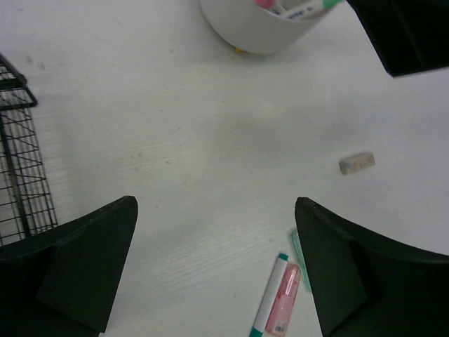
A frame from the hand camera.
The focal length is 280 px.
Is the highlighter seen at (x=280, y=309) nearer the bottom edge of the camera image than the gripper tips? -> Yes.
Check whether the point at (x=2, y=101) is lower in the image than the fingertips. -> No.
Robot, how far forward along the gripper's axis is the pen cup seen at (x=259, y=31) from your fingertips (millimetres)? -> Looks like 206 millimetres.
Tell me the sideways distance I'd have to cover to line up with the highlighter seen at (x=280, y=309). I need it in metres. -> It comes to 0.071 metres right.
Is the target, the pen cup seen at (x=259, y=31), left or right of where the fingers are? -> From what I can see, right.
